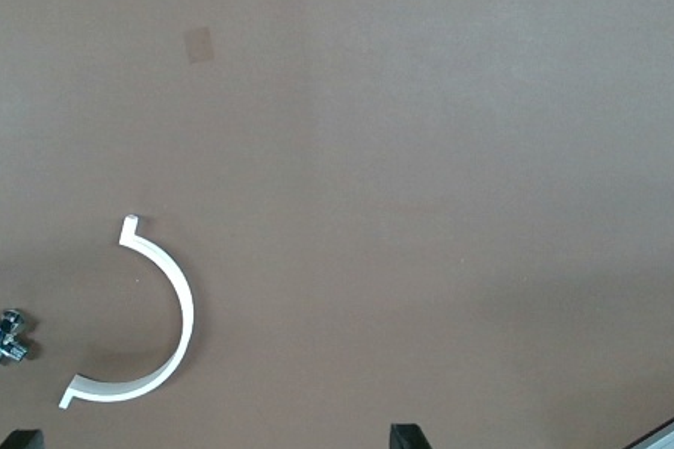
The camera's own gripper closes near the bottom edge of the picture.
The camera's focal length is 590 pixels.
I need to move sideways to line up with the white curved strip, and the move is 156 millimetres to the left.
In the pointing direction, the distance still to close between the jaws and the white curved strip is 380 millimetres.
